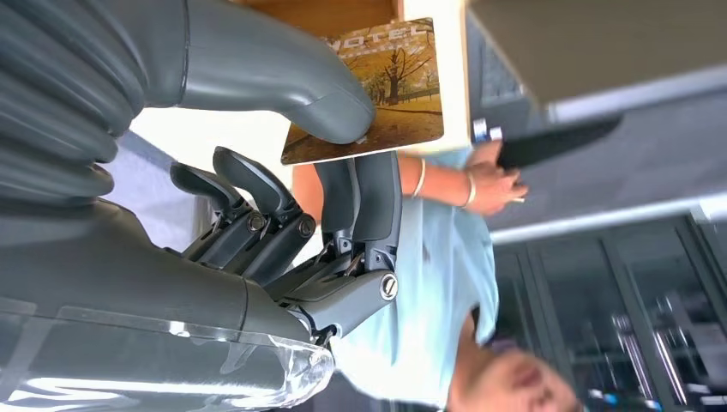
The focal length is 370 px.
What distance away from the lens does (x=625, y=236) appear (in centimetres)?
333.7

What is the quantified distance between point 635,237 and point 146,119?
3.972 meters

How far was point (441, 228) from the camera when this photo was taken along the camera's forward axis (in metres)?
0.675

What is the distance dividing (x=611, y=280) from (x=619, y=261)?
189 millimetres

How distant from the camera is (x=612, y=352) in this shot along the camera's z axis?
3.114m

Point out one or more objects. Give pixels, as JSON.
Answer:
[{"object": "room key card", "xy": [378, 86]}]

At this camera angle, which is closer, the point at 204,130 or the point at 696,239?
the point at 204,130

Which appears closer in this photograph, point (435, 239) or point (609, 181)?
point (435, 239)

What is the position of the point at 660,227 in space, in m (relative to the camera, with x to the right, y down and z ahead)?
(2.672, 0.152, 3.278)

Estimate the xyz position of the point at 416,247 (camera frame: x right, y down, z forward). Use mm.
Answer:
(87, 60, 601)

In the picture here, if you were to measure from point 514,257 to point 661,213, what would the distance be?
52.00 inches

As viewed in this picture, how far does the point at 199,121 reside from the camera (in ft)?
1.571

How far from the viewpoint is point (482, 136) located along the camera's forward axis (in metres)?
0.554

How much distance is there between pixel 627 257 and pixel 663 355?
83.0 centimetres

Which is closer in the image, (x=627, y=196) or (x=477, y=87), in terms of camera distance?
(x=477, y=87)

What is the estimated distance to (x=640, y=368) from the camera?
3.018 metres

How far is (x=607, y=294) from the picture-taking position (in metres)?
3.250

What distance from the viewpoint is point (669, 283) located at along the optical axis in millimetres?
3139
